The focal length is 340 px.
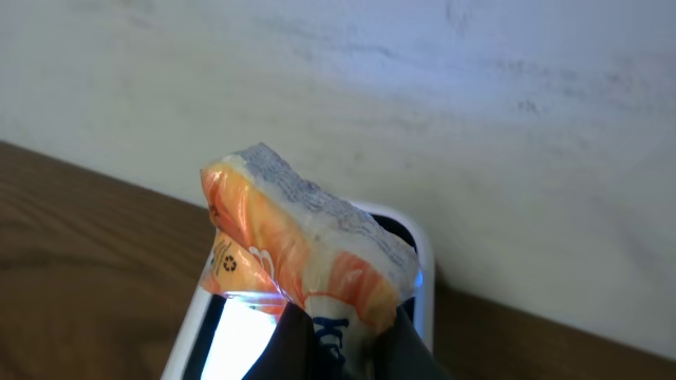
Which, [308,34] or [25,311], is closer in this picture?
[308,34]

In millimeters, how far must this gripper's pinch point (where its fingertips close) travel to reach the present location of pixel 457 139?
109

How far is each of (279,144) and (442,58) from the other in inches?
4.04

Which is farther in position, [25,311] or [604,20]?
[25,311]

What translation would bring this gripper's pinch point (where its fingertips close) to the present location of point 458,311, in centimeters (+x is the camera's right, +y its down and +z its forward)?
(7.8, 4.3, 11.9)

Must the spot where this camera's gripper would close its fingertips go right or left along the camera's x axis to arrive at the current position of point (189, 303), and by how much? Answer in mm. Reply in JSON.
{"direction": "left", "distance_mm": 86}

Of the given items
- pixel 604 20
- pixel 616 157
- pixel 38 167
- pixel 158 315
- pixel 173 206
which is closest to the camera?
pixel 604 20

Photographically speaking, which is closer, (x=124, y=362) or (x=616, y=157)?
(x=616, y=157)

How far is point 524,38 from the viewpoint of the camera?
0.13 metres

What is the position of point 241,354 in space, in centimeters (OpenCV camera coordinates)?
(-2.9, 5.2, 10.6)

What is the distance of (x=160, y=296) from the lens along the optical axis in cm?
20.4

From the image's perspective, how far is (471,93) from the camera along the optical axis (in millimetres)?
152

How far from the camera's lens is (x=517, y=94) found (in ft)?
0.47

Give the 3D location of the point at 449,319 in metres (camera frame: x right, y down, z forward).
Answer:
(0.070, 0.080, 0.209)

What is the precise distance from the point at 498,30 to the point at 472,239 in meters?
0.11

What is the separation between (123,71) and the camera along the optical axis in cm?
21.6

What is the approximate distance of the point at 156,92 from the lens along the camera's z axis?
216 millimetres

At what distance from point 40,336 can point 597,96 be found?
0.29 meters

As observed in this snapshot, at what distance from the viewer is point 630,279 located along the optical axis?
6.84 inches

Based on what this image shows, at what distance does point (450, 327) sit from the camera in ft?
0.67

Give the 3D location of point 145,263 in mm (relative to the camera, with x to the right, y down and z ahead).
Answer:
(-123, 49, 221)

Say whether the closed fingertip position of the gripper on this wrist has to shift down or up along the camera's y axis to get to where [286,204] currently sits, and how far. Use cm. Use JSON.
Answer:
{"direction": "up", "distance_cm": 3.1}

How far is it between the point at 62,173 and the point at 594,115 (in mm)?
366

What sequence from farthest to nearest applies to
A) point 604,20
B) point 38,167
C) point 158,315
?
point 38,167, point 158,315, point 604,20

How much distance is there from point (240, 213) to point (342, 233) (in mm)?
27

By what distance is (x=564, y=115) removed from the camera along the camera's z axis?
0.467ft

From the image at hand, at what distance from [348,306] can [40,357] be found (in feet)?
0.64
